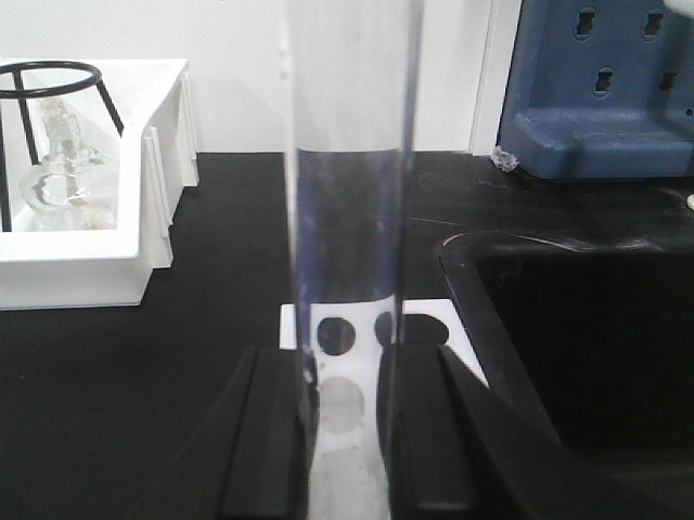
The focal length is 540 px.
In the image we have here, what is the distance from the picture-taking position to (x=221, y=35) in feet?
1.74

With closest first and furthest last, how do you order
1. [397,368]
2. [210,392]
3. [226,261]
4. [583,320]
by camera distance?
[397,368], [210,392], [226,261], [583,320]

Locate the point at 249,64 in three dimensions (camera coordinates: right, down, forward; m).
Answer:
(-0.095, -0.184, 0.547)

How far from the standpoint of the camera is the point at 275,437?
0.08 metres

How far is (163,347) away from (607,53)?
49.1 cm

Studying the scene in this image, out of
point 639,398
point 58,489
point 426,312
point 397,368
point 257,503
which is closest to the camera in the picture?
point 257,503

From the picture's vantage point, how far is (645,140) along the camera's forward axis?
1.659ft

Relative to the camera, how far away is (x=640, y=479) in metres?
0.54

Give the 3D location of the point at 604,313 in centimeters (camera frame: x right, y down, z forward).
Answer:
(21.9, 5.8, 45.3)

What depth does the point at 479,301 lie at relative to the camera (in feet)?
1.21

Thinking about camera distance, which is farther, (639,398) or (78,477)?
(639,398)

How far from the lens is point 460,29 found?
1.777ft

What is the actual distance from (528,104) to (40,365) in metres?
0.48

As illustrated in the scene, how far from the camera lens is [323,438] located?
108 millimetres

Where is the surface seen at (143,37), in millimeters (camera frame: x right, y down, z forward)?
(-195, -203, 528)

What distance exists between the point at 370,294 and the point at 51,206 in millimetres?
362

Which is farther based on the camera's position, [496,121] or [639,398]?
[496,121]

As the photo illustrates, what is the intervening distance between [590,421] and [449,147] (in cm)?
31.6

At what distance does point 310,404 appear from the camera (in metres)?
0.10

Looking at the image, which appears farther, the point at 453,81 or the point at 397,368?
the point at 453,81

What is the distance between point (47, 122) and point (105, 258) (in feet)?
0.41

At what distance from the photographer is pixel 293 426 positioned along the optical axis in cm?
8.8

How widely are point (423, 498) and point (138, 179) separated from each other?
0.960 feet
